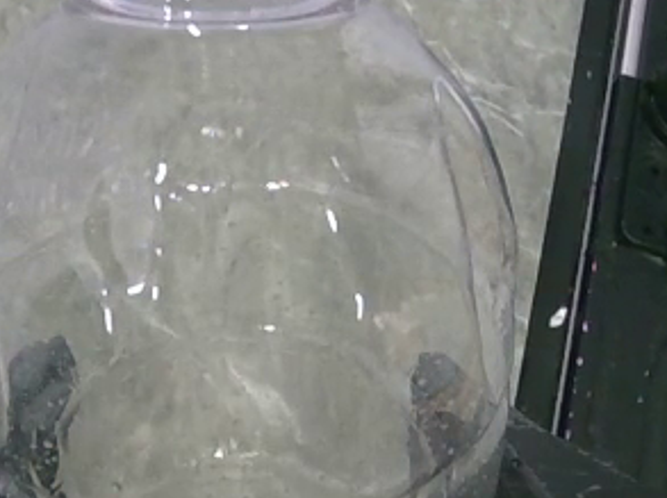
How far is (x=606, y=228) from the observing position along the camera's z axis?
1.703 ft

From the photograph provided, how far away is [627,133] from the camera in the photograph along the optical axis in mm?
543

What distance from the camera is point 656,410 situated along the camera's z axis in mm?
481

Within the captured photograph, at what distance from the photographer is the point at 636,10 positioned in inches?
23.04

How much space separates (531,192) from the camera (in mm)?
526

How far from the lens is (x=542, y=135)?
54.3 centimetres

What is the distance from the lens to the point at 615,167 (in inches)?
21.03
